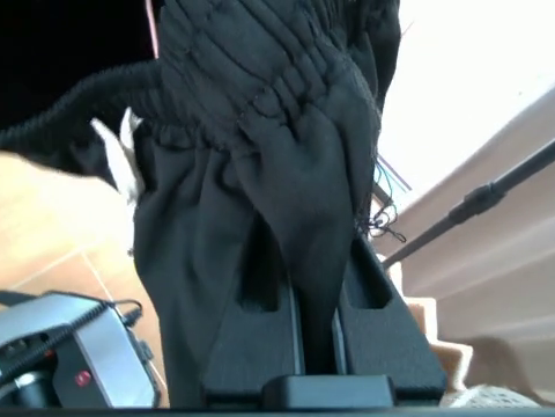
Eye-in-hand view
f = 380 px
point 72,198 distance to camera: 120.2 cm
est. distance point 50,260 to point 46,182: 26.8 cm
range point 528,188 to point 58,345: 106.6 cm
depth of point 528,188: 73.3 cm
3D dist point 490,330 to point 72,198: 134.0 cm
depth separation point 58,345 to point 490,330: 21.3 cm
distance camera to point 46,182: 120.8 cm
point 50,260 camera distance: 112.6 cm
